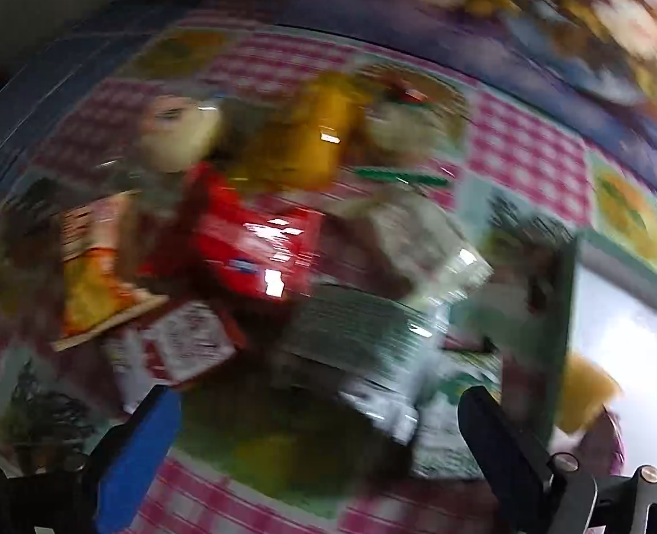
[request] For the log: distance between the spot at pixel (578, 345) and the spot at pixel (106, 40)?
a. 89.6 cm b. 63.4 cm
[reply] b
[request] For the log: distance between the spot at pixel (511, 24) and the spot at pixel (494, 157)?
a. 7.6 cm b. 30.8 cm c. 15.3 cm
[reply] c
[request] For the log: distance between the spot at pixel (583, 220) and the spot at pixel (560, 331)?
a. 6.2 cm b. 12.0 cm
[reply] b
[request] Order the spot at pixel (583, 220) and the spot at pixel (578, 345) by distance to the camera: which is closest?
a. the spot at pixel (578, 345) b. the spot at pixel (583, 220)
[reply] a
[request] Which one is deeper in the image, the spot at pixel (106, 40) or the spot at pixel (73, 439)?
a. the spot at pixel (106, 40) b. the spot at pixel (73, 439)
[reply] a
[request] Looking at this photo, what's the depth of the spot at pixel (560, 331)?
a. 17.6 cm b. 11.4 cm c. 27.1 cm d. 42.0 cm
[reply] a
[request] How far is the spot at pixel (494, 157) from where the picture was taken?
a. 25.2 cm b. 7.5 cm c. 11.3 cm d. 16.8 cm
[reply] a
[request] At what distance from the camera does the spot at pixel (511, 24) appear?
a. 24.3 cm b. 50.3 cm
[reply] a
